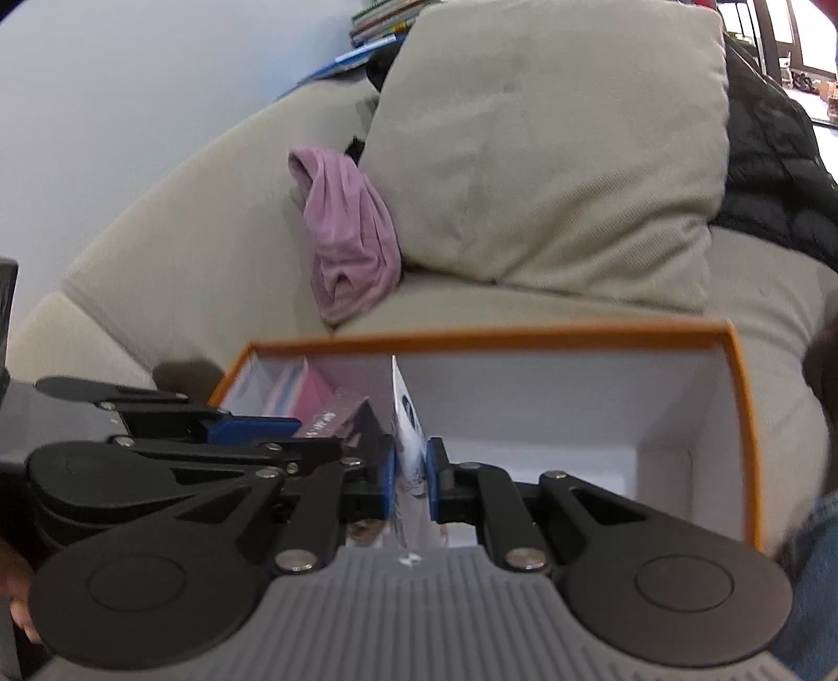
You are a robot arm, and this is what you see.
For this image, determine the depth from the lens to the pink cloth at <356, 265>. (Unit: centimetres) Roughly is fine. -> 42 centimetres.
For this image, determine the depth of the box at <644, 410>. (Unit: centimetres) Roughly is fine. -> 19 centimetres.
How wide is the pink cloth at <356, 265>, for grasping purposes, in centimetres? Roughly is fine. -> 9 centimetres.
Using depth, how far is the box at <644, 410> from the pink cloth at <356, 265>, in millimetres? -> 325 millimetres.
